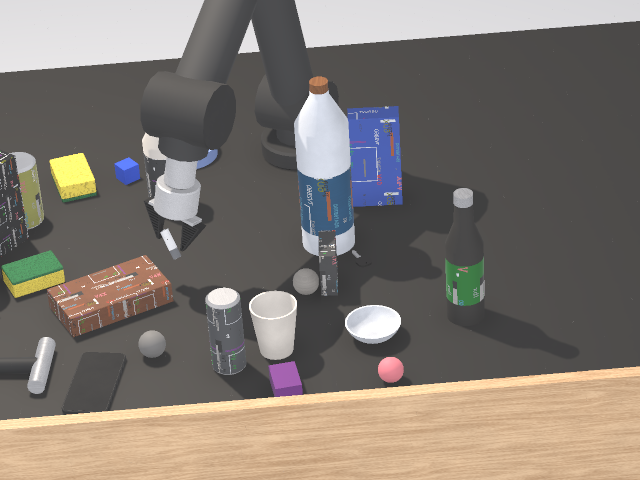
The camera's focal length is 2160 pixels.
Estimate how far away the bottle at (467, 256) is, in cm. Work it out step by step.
Actual size ≈ 5.9 cm
Opposite edges: (445, 257), (483, 256)
Size in the image = √((483 - 445)² + (257 - 256)²) = 38 px
Depth = focal length · actual size / size in the image = 2160 · 5.9 / 38 = 335.4 cm
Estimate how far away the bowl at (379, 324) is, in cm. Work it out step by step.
Actual size ≈ 8.6 cm
Opposite edges: (345, 324), (400, 324)
Size in the image = 400 - 345 = 55 px
Depth = focal length · actual size / size in the image = 2160 · 8.6 / 55 = 337.7 cm
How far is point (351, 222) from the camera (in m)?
3.582
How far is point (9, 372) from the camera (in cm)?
336.5
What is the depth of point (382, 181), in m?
3.679
